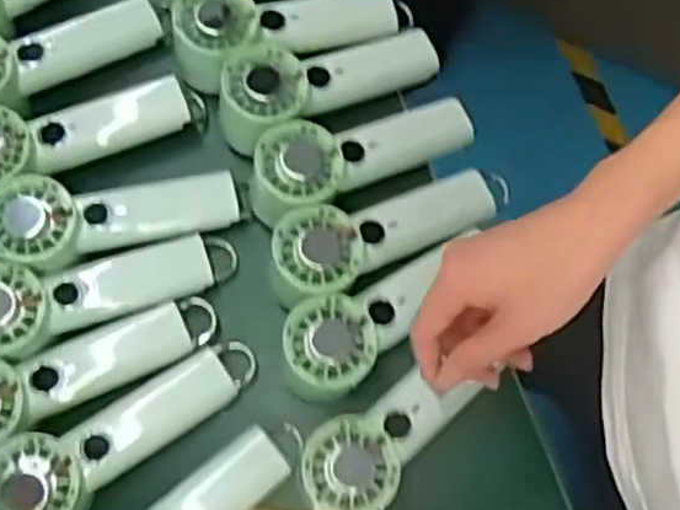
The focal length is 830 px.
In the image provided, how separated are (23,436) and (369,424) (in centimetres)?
22.6

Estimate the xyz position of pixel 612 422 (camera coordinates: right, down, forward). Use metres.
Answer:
(0.166, 0.101, 0.495)

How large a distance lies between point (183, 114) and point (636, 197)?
1.170ft

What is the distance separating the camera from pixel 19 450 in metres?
0.542

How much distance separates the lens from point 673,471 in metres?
0.422

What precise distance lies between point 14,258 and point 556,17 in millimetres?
1014

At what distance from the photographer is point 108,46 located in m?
0.667

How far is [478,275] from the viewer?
1.443 ft

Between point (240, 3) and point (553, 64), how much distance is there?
33.42 inches

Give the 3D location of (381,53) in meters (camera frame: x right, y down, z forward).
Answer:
(0.034, -0.160, 0.654)

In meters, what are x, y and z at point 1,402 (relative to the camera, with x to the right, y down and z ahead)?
(-0.224, 0.098, 0.554)

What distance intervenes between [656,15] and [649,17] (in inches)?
0.40

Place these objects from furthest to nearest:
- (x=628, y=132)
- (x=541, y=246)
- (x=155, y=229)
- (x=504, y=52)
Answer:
(x=628, y=132) → (x=504, y=52) → (x=155, y=229) → (x=541, y=246)

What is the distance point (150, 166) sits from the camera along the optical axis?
64.4cm

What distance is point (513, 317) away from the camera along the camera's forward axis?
439mm

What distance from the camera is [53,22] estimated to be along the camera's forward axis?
2.203ft

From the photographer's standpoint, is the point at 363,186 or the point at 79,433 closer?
the point at 79,433

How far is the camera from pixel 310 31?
65.8cm

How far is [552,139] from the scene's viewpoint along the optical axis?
1406 mm

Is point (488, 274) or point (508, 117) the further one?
point (508, 117)

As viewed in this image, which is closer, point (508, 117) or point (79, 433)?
point (79, 433)

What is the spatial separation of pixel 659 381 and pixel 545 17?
0.983 m

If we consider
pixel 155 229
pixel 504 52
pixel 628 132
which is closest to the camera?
pixel 155 229
